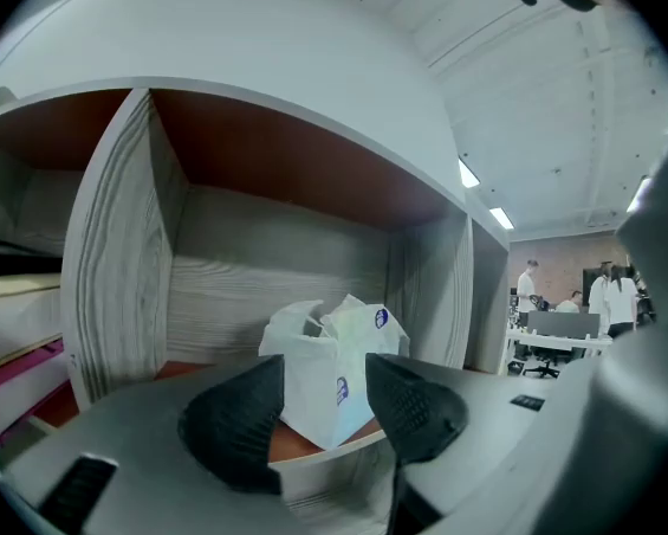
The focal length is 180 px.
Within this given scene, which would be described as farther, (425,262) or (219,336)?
(425,262)

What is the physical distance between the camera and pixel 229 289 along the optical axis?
18.2cm

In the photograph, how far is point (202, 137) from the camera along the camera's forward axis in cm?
9.4

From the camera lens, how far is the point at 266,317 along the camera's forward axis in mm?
201

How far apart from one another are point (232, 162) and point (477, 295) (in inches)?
20.15

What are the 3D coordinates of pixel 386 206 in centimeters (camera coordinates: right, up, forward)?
(6.2, 7.2, 20.0)

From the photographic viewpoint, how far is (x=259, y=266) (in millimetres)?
199

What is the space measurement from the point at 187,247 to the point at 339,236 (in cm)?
19.3

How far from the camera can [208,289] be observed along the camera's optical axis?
6.72 inches

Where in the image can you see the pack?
(334,362)

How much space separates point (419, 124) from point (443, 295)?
19.53 inches

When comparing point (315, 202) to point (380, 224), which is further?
point (380, 224)

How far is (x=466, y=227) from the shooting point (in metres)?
0.182

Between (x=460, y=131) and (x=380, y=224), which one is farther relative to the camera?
(x=460, y=131)

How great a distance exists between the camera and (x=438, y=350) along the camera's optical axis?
19.3cm

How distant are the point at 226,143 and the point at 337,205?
13.7cm

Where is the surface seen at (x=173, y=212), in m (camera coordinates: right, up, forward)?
(-0.160, 0.055, 0.136)

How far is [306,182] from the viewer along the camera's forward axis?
0.164 metres
